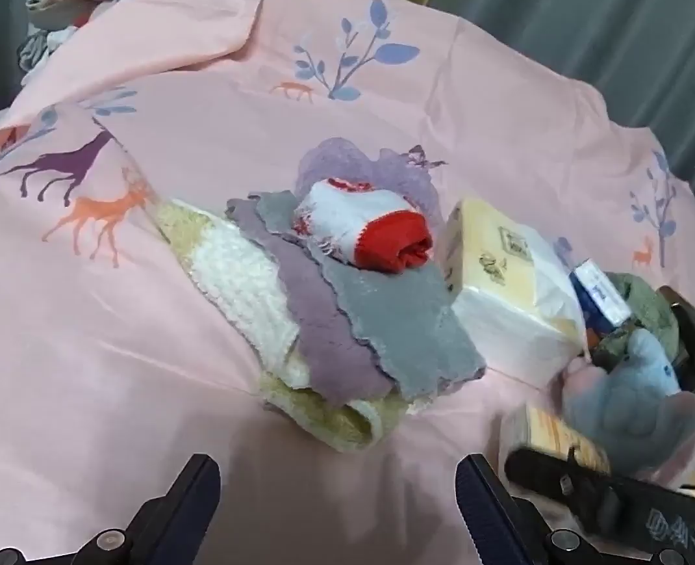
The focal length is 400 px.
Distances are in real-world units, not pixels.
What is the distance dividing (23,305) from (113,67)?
40.2cm

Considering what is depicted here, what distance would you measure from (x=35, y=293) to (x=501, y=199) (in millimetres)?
468

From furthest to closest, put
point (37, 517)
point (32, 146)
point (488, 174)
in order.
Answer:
point (488, 174) → point (32, 146) → point (37, 517)

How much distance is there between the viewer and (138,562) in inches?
2.19

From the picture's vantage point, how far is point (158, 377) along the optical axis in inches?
5.81

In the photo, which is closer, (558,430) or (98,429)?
(98,429)

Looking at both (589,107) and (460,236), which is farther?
(589,107)

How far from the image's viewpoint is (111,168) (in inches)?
8.26

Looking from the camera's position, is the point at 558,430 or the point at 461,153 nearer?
the point at 558,430

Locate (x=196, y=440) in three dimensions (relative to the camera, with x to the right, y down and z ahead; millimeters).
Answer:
(-57, 58, 135)

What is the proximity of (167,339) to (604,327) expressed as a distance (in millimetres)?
263

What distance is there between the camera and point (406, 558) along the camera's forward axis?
128 mm

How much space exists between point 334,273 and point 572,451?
0.470 ft

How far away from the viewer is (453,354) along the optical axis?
192mm

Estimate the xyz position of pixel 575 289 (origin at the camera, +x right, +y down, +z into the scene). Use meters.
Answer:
(0.155, -0.001, 0.244)

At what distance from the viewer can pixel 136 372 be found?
145mm

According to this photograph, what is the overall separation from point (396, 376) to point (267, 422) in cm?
5.8

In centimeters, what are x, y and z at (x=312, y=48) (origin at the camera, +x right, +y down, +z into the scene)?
(-4.5, -33.3, 49.5)

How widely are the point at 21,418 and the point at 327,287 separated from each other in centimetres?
13.3

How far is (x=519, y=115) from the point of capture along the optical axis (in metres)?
0.530

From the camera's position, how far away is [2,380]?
0.378ft

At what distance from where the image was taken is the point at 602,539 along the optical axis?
0.385 feet

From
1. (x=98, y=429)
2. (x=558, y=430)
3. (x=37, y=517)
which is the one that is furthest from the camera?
(x=558, y=430)
